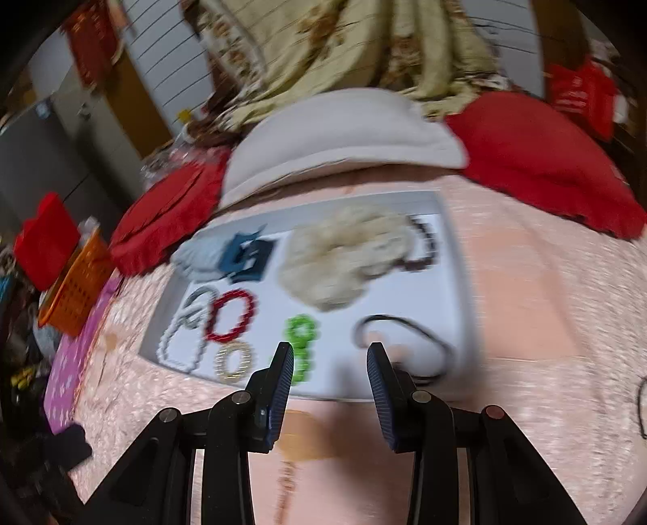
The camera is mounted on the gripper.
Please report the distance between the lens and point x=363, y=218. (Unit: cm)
23.0
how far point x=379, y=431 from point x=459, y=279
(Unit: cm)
13.4
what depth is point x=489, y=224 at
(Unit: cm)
21.7
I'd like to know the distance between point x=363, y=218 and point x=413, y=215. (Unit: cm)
7.4
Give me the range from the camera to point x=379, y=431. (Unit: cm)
15.3
